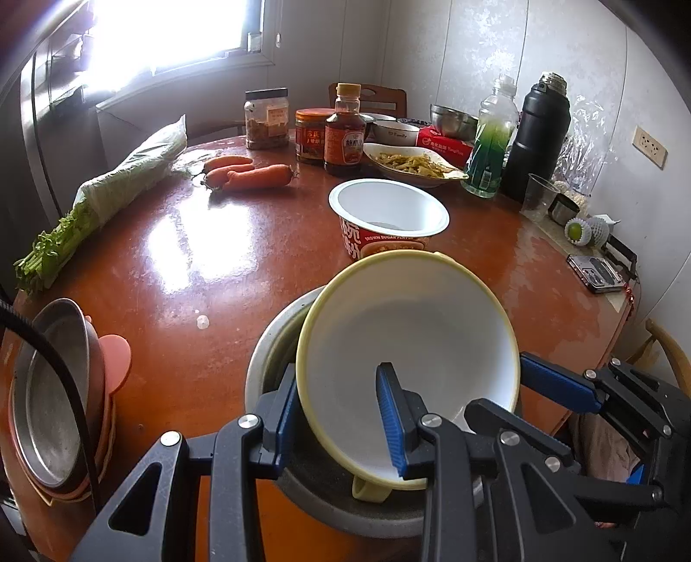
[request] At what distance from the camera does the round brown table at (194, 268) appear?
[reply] 22.6 cm
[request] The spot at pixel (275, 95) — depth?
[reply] 41.0 cm
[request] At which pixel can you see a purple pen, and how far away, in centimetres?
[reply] purple pen not visible
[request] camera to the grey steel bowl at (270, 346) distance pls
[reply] 13.0 cm
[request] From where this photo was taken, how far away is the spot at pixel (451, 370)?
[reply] 14.0 cm
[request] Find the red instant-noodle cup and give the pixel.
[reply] (389, 216)
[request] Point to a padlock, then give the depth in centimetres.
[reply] padlock not found
